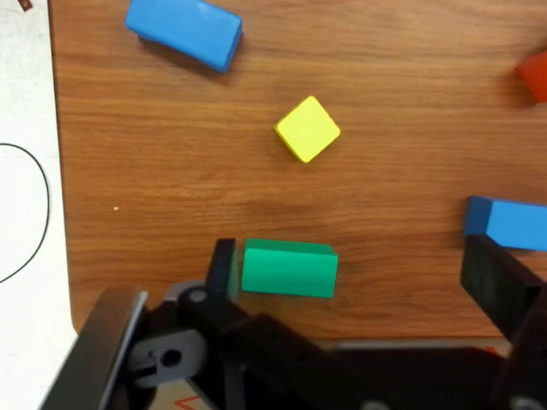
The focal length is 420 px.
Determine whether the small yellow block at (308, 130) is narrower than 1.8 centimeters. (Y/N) N
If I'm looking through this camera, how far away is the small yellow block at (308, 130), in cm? 24.6 centimeters
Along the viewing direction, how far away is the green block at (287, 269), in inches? 9.8 inches
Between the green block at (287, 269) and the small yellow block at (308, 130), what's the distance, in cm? 8.4 centimeters
